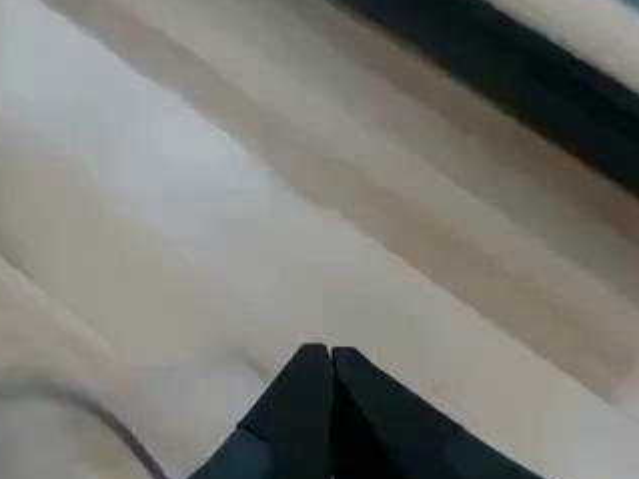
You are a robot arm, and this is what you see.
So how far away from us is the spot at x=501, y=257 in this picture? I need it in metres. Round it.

Approximately 0.21 metres.

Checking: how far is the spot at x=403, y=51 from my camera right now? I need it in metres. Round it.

Approximately 0.21 metres.

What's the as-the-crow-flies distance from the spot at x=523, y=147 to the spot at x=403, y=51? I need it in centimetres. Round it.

Approximately 5 centimetres.

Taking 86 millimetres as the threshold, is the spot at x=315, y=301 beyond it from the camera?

Yes.

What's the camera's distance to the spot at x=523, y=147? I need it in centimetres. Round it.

Approximately 20 centimetres.

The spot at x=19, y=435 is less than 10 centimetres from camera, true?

No.

